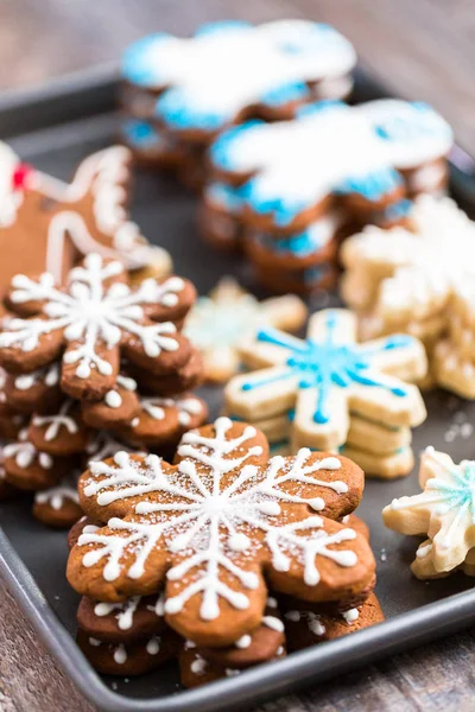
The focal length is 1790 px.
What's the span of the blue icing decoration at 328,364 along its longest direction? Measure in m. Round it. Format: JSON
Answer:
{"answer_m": 0.06}
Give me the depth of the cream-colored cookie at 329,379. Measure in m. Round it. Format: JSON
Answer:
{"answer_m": 0.60}
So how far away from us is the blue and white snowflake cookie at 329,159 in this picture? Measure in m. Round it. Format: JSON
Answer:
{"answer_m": 0.67}
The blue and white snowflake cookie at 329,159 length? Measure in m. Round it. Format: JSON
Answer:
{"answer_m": 0.09}
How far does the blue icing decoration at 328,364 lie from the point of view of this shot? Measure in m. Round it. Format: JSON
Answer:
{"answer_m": 0.60}
